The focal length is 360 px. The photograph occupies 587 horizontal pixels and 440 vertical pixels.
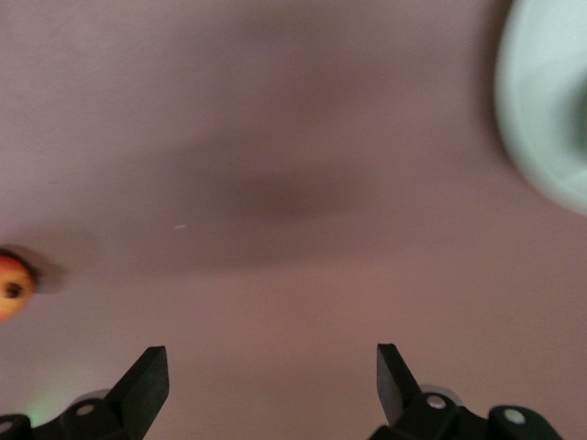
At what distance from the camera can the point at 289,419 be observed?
51.2 centimetres

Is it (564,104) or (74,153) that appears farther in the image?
(74,153)

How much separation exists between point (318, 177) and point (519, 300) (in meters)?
0.220

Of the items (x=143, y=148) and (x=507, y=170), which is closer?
(x=507, y=170)

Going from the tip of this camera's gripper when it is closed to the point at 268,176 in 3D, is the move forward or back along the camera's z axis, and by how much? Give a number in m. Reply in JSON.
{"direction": "forward", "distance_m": 0.136}

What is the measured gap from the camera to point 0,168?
0.346m

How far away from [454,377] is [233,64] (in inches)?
15.54

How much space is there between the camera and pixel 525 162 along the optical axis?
246 mm

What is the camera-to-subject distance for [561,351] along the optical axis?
0.351 metres

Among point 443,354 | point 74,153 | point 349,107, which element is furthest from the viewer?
point 443,354

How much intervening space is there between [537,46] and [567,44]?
0.65 inches

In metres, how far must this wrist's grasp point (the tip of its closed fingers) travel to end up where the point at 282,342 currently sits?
0.267

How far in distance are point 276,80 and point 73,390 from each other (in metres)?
0.605

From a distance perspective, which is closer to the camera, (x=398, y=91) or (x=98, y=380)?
(x=398, y=91)

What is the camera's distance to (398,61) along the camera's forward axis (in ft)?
0.772

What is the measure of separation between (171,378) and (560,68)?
547 mm

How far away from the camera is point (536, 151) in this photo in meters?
0.241

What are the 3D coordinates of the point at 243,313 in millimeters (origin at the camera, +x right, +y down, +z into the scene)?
(-59, 104, 402)

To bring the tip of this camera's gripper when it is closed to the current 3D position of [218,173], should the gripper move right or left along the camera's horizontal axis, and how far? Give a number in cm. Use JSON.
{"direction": "left", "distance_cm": 5.6}

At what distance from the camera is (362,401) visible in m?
0.456

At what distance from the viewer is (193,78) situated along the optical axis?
26.5cm

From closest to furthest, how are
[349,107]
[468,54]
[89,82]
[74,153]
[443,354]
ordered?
1. [468,54]
2. [349,107]
3. [89,82]
4. [74,153]
5. [443,354]

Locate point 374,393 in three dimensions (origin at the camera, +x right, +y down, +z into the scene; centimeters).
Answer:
(9.9, 21.6, 44.2)

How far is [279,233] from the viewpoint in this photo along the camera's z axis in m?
0.331

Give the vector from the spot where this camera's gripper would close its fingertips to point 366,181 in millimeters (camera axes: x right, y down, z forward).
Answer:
(68, -92, 123)

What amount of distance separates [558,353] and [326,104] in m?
0.339

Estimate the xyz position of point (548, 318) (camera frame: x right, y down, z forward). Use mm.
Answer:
(238, 92, 332)
